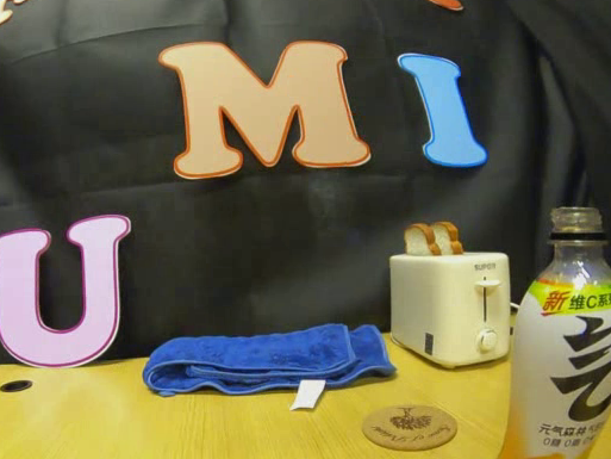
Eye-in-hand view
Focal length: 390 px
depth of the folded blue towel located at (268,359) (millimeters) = 486
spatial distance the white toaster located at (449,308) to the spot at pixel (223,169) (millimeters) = 486
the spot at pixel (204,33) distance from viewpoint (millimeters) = 761
